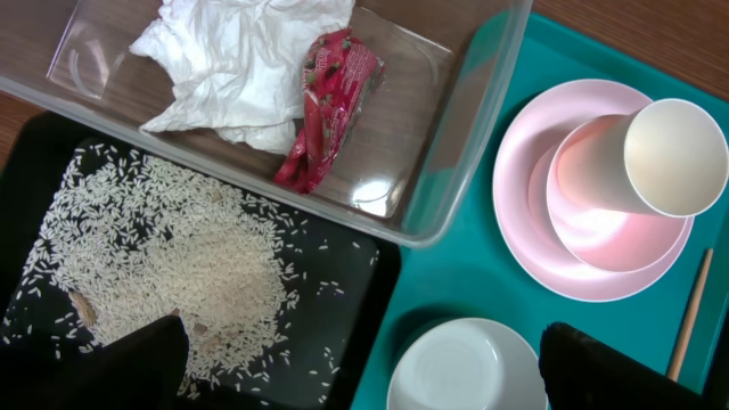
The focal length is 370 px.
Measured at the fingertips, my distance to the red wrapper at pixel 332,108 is 0.183 m.
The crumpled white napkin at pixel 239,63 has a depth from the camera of 0.261 m.
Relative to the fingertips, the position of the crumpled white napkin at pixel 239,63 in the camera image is higher.
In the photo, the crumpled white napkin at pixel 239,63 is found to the left of the gripper.
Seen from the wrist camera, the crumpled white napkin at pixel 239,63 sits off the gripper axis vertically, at 0.048 m up.
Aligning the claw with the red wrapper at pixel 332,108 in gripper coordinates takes 0.022 m left and 0.022 m up.
